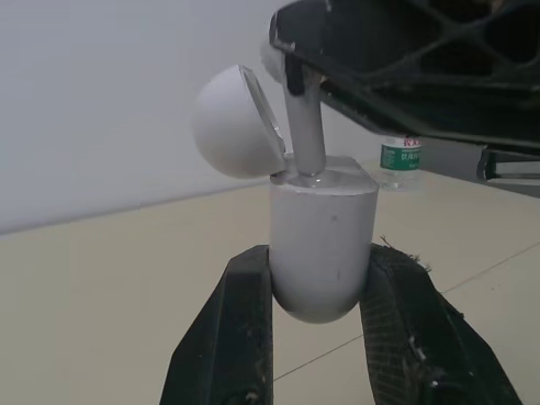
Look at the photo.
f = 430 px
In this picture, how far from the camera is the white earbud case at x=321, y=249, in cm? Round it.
I'd estimate 8cm.
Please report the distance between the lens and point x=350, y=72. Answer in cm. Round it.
Maybe 7cm.
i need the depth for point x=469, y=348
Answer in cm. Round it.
6cm or so.
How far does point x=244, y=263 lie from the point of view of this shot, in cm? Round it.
Approximately 8cm.
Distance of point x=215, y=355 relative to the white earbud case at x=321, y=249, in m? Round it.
roughly 0.03m
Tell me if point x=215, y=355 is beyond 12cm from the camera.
no
